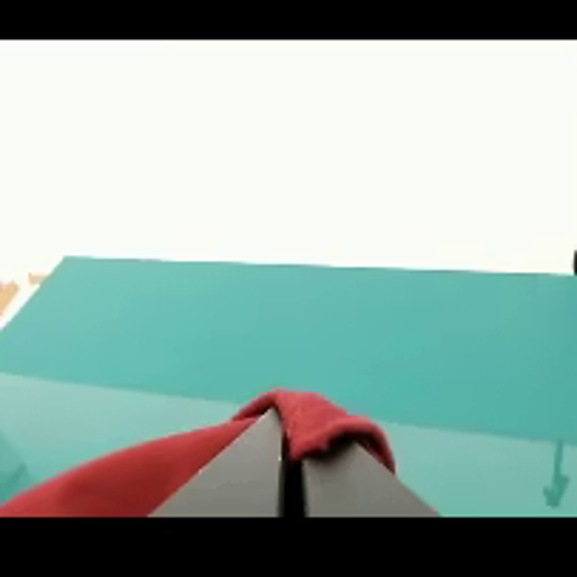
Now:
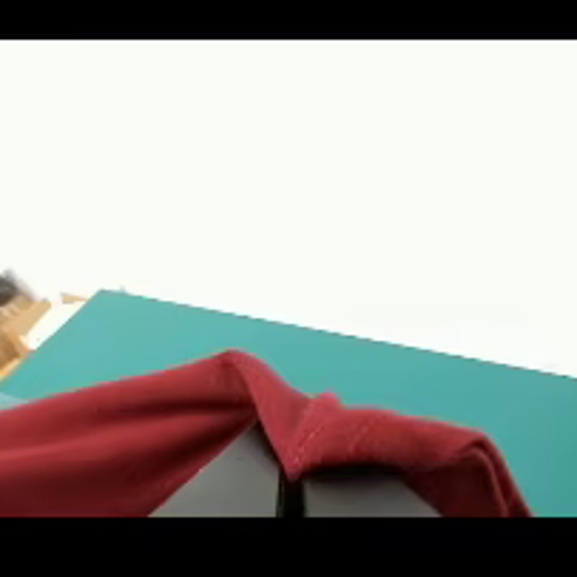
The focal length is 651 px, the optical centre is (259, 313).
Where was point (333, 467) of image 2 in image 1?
on the gripper
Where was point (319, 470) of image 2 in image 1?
on the gripper
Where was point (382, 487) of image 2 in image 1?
on the gripper
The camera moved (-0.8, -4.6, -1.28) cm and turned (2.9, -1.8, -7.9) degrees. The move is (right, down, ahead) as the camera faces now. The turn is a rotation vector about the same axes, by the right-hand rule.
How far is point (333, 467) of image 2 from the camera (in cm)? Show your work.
Same point in image 1: it moves with the camera, so can't triangulate
Estimated depth ≈ 12.3 cm
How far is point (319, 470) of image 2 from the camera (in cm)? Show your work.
Same point in image 1: it moves with the camera, so can't triangulate
Estimated depth ≈ 12.4 cm
